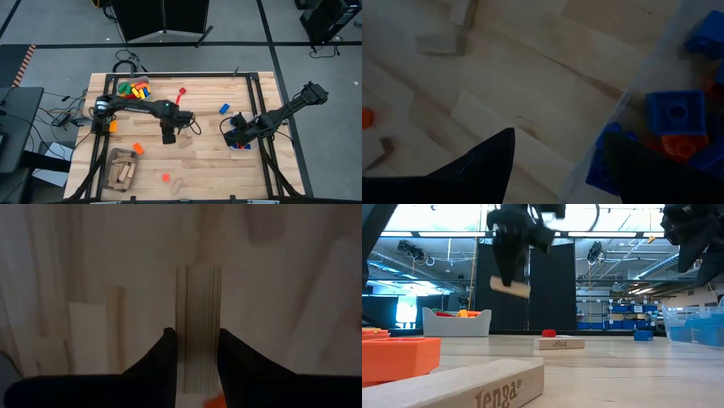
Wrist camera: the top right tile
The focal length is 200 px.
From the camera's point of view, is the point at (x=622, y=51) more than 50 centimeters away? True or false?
False.

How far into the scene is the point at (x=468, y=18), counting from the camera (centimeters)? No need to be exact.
It's roughly 25 centimeters from the lens.

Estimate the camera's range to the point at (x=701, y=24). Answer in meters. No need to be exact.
The point at (x=701, y=24) sits about 0.16 meters away.

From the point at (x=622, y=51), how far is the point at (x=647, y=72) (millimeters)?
Around 31 millimeters.

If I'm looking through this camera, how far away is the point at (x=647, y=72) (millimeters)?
Around 194 millimeters.

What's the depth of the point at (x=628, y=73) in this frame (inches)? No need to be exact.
Depth: 8 inches.

